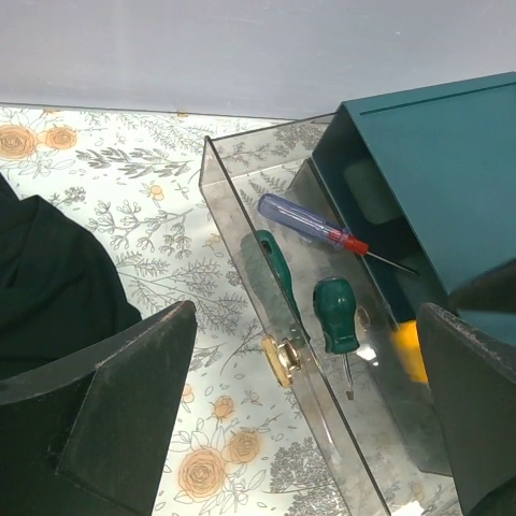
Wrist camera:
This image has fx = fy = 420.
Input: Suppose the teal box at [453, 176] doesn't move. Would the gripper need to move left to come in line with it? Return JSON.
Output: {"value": false}
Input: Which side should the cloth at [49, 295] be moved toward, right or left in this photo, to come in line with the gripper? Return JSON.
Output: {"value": "right"}
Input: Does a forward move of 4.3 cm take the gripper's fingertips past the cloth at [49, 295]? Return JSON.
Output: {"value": false}
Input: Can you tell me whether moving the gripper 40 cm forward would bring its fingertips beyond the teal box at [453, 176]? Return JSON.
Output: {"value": true}
